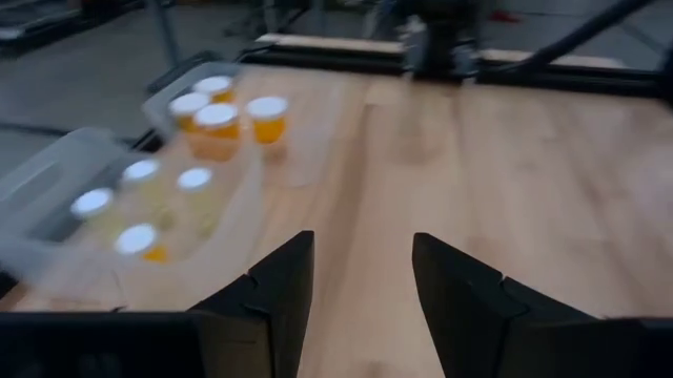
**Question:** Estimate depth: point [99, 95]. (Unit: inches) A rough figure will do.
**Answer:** 92 inches

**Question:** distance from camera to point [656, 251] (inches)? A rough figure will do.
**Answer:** 13 inches

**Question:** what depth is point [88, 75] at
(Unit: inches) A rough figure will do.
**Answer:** 102 inches

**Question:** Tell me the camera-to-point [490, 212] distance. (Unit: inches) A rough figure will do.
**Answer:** 14 inches

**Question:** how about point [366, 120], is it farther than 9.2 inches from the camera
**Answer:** Yes

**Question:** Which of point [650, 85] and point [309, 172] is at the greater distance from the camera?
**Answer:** Point [650, 85]

